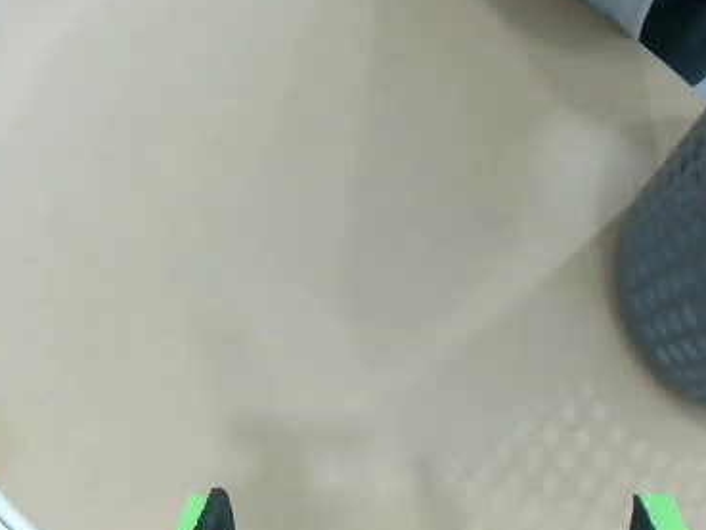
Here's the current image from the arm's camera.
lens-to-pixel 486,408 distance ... 44.7 cm.
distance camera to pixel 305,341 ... 45.0 cm.
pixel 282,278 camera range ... 46.0 cm.
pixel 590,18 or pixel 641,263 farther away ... Pixel 590,18.
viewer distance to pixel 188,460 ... 42.3 cm.
